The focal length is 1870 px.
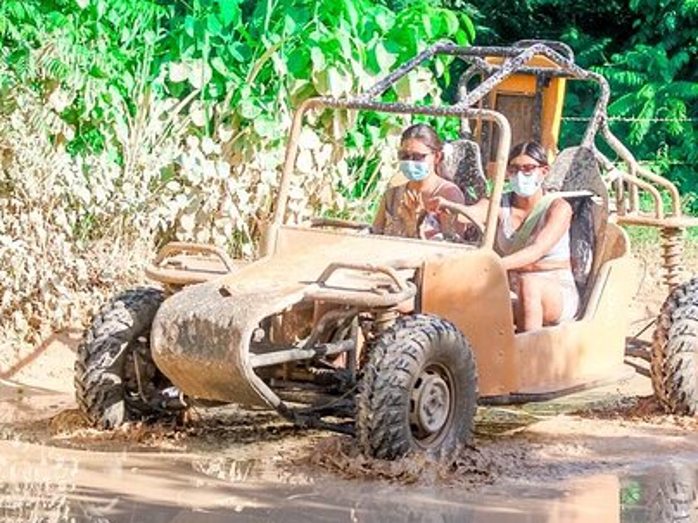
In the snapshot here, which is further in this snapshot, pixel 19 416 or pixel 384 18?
pixel 384 18

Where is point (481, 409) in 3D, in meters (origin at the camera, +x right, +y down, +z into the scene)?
(0.71, 0.80, 10.09)

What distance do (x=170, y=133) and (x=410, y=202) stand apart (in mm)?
2490

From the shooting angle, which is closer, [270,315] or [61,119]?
[270,315]

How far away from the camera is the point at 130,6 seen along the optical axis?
1092 cm

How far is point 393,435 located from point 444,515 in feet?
2.09

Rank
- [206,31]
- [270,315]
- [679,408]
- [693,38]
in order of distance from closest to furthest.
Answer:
[270,315] → [679,408] → [206,31] → [693,38]

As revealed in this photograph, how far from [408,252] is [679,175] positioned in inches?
281

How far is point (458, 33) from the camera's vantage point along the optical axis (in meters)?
12.6

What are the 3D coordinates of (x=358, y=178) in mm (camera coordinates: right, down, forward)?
(63, -550, 12386)

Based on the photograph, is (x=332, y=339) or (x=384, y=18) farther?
(x=384, y=18)

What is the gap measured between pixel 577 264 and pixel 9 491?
11.1 ft

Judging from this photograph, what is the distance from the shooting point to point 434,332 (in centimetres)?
818

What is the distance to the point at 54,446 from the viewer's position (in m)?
8.71

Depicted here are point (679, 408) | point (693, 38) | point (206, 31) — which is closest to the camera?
point (679, 408)

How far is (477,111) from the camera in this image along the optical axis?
29.3 feet

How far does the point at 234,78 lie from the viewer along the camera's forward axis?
38.3ft

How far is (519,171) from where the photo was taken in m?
9.55

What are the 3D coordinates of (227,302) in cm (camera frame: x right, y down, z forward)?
(-53, 18, 817)

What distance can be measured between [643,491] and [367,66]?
470 centimetres

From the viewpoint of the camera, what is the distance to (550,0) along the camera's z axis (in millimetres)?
16039

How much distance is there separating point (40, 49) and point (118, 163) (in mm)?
1147

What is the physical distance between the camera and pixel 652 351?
9843mm
